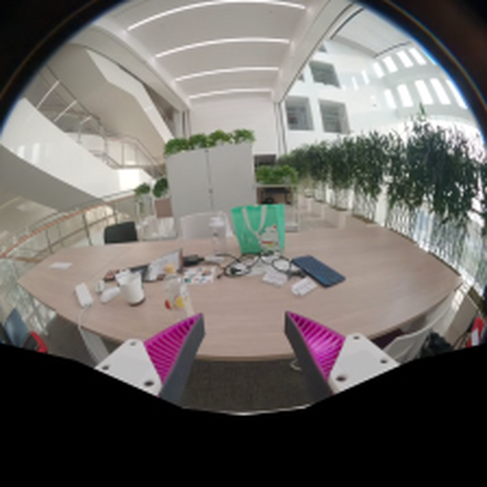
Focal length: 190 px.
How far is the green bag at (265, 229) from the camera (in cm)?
100.9
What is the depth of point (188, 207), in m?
3.387
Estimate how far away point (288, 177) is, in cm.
326.2
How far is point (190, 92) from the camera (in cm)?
584.8
